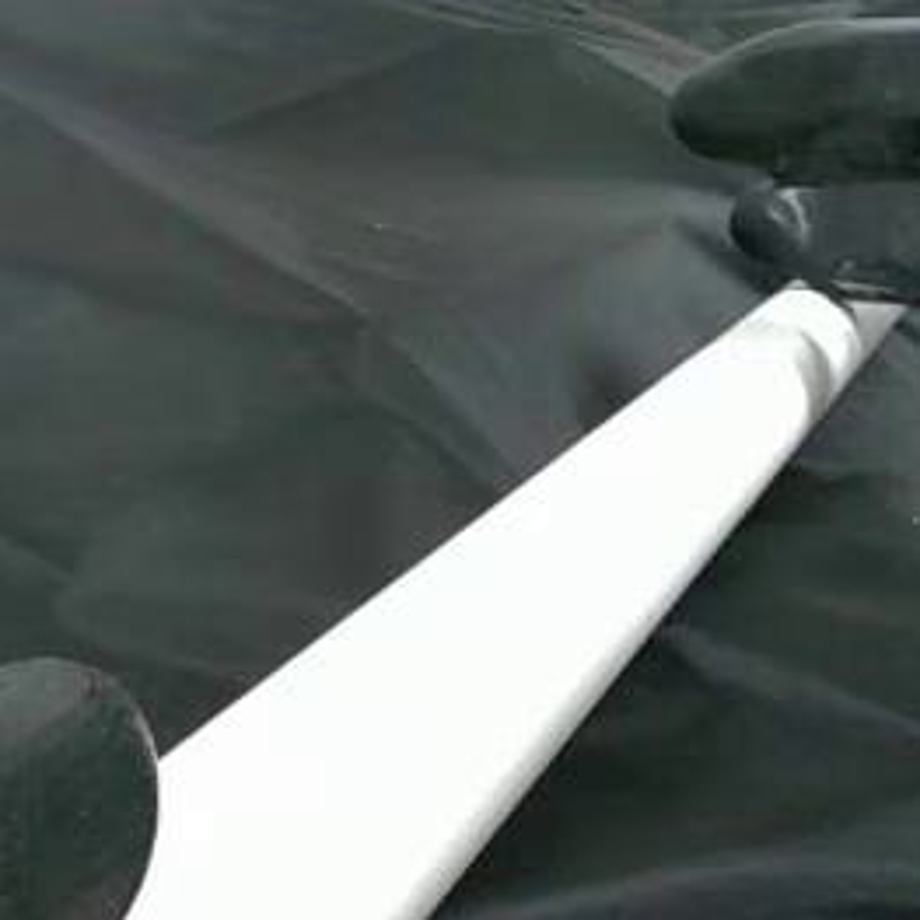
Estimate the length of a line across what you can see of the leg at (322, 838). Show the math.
Real span ≈ 3.4 cm
Edges: (185, 742), (431, 915)
Apparent span = √((431 − 185)² + (915 − 742)²) = 301 px
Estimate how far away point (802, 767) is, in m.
0.232
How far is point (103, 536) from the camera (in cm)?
23.5
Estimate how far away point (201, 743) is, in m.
0.158
